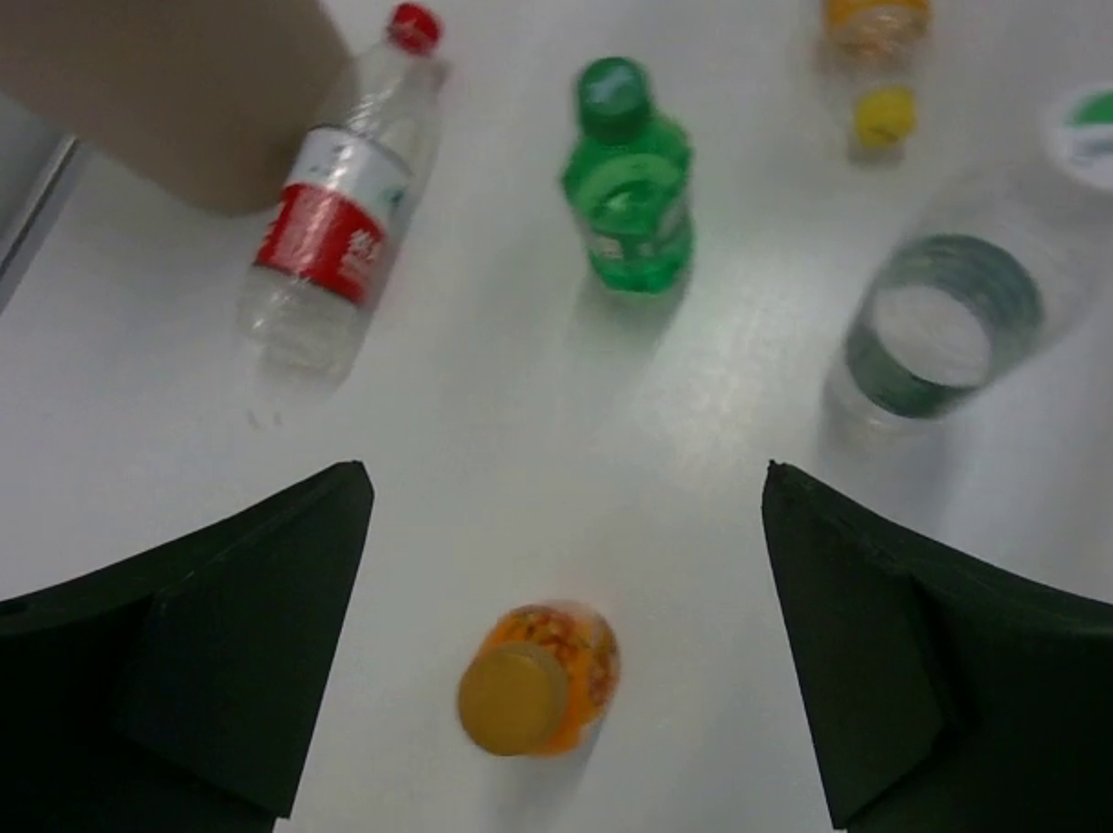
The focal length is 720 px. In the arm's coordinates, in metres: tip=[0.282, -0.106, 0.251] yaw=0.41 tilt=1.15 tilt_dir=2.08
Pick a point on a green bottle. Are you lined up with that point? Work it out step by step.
Green bottle: pixel (627, 174)
Going straight down, the gripper lands at: (675, 549)
Error right in the image: about -0.002 m
Error up in the image: about 0.148 m
Image right, in the arm's axes = (cos(yaw), sin(yaw)) = (cos(0.41), sin(0.41)) = (0.917, 0.399)
Image up, in the arm's axes = (-sin(yaw), cos(yaw)) = (-0.399, 0.917)
Move = error right * image right + error up * image up = -0.002 * (0.917, 0.399) + 0.148 * (-0.399, 0.917) = (-0.061, 0.135) m
Goal = tip + move = (0.282, -0.106) + (-0.061, 0.135) = (0.221, 0.029) m
Length of the move = sqrt((-0.061)^2 + 0.135^2) = 0.148 m
Lined up (within 0.02 m)? 0.148 >= 0.02, so no
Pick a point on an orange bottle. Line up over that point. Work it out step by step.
Orange bottle: pixel (538, 685)
Going straight down, the gripper lands at: (675, 549)
Error right in the image: about -0.041 m
Error up in the image: about -0.055 m
Image right, in the arm's axes = (cos(yaw), sin(yaw)) = (cos(0.41), sin(0.41)) = (0.917, 0.399)
Image up, in the arm's axes = (-sin(yaw), cos(yaw)) = (-0.399, 0.917)
Move = error right * image right + error up * image up = -0.041 * (0.917, 0.399) + (-0.055) * (-0.399, 0.917) = (-0.016, -0.067) m
Goal = tip + move = (0.282, -0.106) + (-0.016, -0.067) = (0.266, -0.173) m
Length of the move = sqrt((-0.016)^2 + (-0.067)^2) = 0.069 m
Lined up before the move (within 0.02 m)? 0.069 >= 0.02, so no
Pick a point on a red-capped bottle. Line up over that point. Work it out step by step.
Red-capped bottle: pixel (355, 183)
Going straight down, the gripper lands at: (675, 549)
Error right in the image: about -0.165 m
Error up in the image: about 0.200 m
Image right, in the arm's axes = (cos(yaw), sin(yaw)) = (cos(0.41), sin(0.41)) = (0.917, 0.399)
Image up, in the arm's axes = (-sin(yaw), cos(yaw)) = (-0.399, 0.917)
Move = error right * image right + error up * image up = -0.165 * (0.917, 0.399) + 0.200 * (-0.399, 0.917) = (-0.231, 0.118) m
Goal = tip + move = (0.282, -0.106) + (-0.231, 0.118) = (0.051, 0.012) m
Length of the move = sqrt((-0.231)^2 + 0.118^2) = 0.259 m
Lined up before the move (within 0.02 m)? 0.259 >= 0.02, so no
